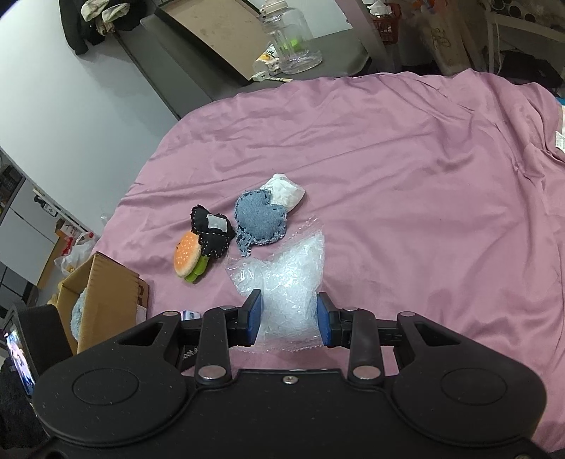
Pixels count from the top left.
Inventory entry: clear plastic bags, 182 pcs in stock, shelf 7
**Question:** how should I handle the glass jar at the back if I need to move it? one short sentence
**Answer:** Grip it gently but securely around the body and set it down softly, since glass can break.

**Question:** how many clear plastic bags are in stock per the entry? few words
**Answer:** 182 pcs

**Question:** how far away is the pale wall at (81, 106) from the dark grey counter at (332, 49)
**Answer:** 1269 millimeters.

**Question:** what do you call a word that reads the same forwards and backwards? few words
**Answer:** a palindrome

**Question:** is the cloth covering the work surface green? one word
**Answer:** No

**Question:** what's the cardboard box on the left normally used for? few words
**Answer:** storing or shipping things

